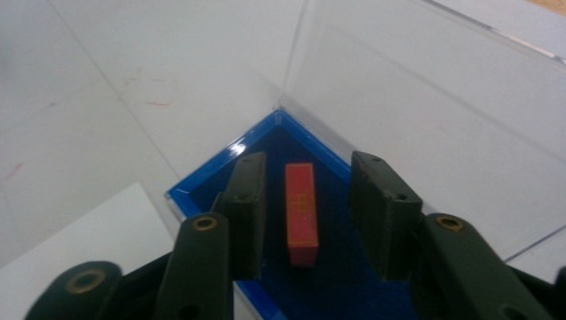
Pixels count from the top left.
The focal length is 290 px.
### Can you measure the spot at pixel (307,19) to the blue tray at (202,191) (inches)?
6.9 inches.

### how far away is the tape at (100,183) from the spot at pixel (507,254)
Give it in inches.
I'd need a view that shows the tape, and this one doesn't.

